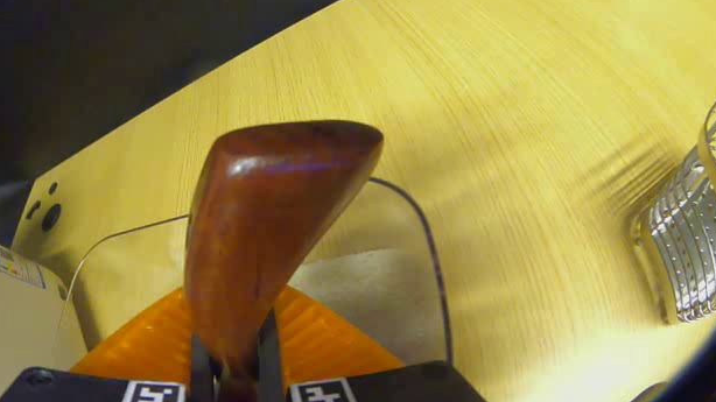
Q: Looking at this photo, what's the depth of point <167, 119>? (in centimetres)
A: 43.0 centimetres
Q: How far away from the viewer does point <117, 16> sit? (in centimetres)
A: 27.2 centimetres
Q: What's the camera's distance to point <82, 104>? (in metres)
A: 0.366 metres
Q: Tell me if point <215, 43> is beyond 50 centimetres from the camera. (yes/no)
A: No
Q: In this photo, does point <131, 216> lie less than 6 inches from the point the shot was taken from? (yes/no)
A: No
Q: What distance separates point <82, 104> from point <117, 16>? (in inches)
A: 6.6 inches
